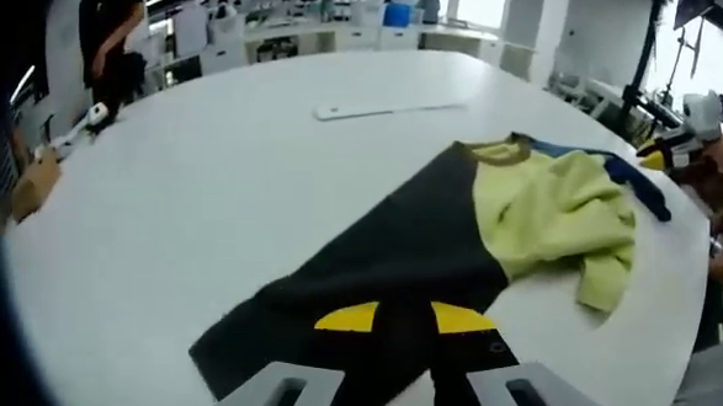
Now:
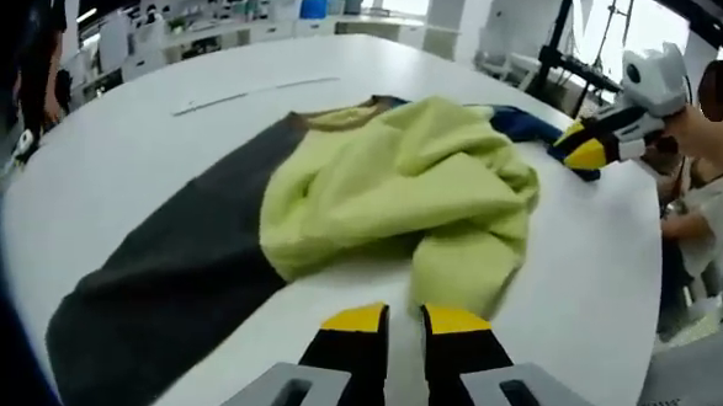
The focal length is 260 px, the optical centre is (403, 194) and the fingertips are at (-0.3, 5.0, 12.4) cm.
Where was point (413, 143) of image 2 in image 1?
[567, 188]
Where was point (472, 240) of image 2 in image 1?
[605, 261]
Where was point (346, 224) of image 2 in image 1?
[553, 247]
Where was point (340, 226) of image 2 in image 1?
[548, 248]
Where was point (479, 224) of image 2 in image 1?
[609, 250]
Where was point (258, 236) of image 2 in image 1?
[487, 252]
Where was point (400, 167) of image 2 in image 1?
[561, 206]
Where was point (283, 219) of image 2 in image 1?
[494, 239]
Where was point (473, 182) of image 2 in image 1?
[607, 222]
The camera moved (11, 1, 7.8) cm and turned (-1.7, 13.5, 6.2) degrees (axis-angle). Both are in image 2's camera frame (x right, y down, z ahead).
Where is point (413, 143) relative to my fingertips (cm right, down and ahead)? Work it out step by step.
Same point in image 1: (567, 188)
Lens distortion: too large to triangulate
Estimated depth ≈ 20.3 cm
Right of the camera = (x − centre x) × depth / focal length = (413 − 403) × 20.3 / 260 = 0.8 cm
Down from the camera = (y − centre y) × depth / focal length = (143 − 194) × 20.3 / 260 = -4.0 cm
From the fingertips = (right, down, depth) − fingertips = (0.8, -4.0, 20.3) − (-0.3, 5.0, 12.4) = (1.1, -9.0, 7.9) cm
Would the fingertips close on that exact spot? no
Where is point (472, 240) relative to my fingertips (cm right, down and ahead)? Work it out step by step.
Same point in image 1: (605, 261)
Lens distortion: too large to triangulate
Estimated depth ≈ 14.8 cm
Right of the camera ≈ 4.1 cm
Down from the camera ≈ 2.7 cm
From the fingertips = (right, down, depth) − fingertips = (4.1, 2.7, 14.8) − (-0.3, 5.0, 12.4) = (4.4, -2.3, 2.4) cm
Would the fingertips close on that exact spot? no
